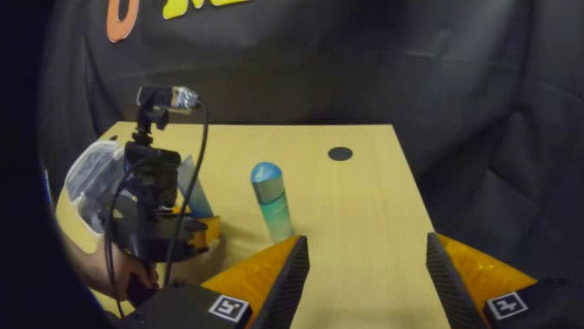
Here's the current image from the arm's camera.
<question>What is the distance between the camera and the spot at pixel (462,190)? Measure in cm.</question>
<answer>I'd say 81.3cm.</answer>
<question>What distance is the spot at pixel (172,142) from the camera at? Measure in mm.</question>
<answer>It's 750mm away.</answer>
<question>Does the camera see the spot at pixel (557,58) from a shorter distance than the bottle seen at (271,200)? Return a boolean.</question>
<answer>False</answer>
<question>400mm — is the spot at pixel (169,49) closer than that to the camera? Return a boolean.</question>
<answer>False</answer>
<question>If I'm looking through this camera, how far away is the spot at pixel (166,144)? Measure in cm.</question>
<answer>Somewhere near 74.0cm.</answer>
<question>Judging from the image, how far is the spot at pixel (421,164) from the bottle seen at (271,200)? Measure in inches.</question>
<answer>Around 23.5in, point to point.</answer>
